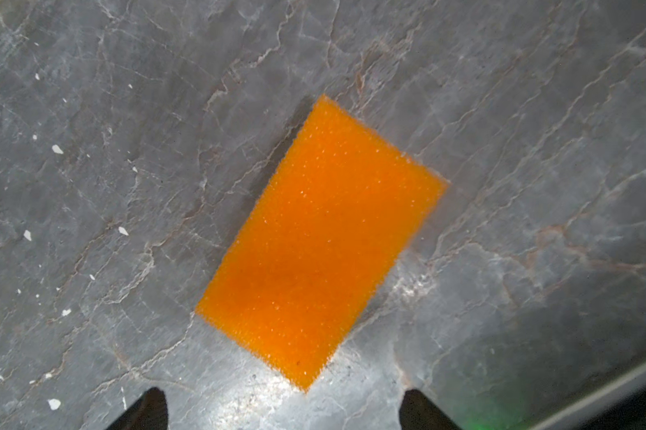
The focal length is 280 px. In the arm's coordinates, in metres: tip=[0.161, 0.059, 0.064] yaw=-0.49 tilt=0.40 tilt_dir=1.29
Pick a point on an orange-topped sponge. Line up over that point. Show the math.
Orange-topped sponge: at (319, 244)
Spot straight below the gripper: (297, 348)
Offset right in the image ≈ 0.009 m
Offset up in the image ≈ 0.048 m
Image right, in the arm's axes = (cos(yaw), sin(yaw)) = (cos(-0.49), sin(-0.49)) = (0.882, -0.471)
Image up, in the arm's axes = (-sin(yaw), cos(yaw)) = (0.471, 0.882)
Move = offset right × image right + offset up × image up = 0.009 × (0.882, -0.471) + 0.048 × (0.471, 0.882) = (0.031, 0.038) m
New position = tip + move = (0.161, 0.059) + (0.031, 0.038) = (0.192, 0.097) m
Distance to move = √(0.031² + 0.038²) = 0.049 m
Already lined up (within 0.02 m)? 0.049 ≥ 0.02, so no
